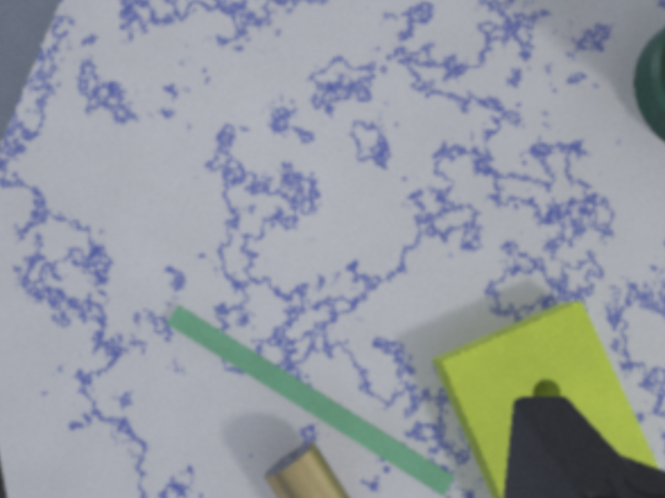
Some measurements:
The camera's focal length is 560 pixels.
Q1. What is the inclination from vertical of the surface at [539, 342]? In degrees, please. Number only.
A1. 90

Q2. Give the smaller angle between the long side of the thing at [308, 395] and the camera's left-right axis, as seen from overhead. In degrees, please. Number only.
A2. 31

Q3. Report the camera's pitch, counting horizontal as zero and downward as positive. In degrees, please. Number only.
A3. 81

